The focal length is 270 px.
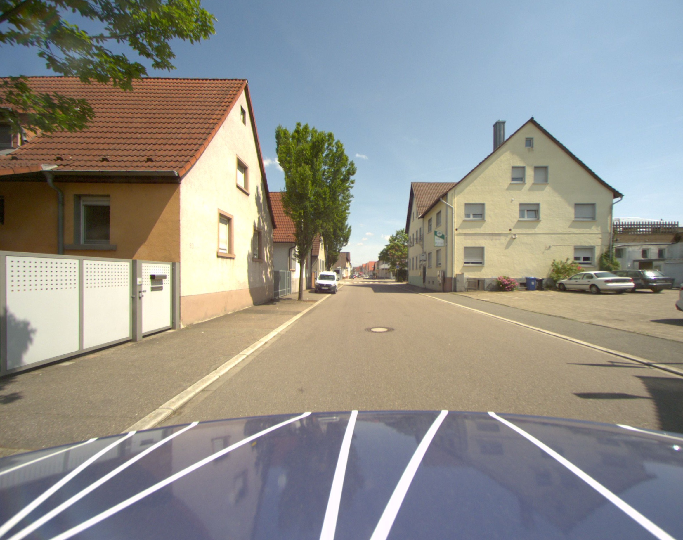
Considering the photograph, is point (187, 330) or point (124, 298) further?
point (187, 330)

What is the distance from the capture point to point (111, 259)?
7285 millimetres

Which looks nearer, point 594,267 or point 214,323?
point 214,323

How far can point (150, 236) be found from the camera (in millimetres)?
7268

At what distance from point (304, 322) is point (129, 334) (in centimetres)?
483

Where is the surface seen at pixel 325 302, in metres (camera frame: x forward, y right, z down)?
(15.84, -0.89, 1.93)

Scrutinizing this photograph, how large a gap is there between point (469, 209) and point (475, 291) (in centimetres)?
669

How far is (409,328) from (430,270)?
67.1 feet

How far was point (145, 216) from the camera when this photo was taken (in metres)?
7.27

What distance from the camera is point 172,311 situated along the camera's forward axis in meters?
7.04

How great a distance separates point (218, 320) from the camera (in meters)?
9.27

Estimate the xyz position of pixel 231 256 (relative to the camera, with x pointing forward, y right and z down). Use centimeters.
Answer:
(1019, -407, -48)

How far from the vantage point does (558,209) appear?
20.4 m

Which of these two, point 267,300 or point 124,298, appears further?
point 267,300

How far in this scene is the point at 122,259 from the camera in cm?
729

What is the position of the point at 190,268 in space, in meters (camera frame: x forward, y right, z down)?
(7.79, -4.25, -0.04)

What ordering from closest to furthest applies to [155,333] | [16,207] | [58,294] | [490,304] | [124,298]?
1. [58,294]
2. [124,298]
3. [155,333]
4. [16,207]
5. [490,304]

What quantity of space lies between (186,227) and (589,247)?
2724 centimetres

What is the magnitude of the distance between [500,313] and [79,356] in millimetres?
12493

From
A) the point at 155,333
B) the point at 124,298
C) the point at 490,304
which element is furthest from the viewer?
the point at 490,304

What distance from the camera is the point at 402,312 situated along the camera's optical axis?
35.6 feet

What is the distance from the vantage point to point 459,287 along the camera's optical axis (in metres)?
20.7

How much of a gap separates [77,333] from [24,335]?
0.75 m
